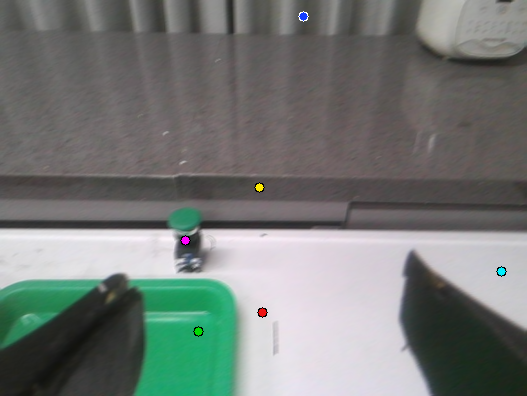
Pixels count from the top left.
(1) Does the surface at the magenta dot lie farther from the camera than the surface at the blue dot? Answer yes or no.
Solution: No.
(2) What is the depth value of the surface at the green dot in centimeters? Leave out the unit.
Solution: 43.6
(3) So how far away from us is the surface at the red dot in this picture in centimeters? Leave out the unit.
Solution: 45.6
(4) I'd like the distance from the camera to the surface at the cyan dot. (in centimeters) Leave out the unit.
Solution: 50.9
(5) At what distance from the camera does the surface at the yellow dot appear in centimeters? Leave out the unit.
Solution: 51.7
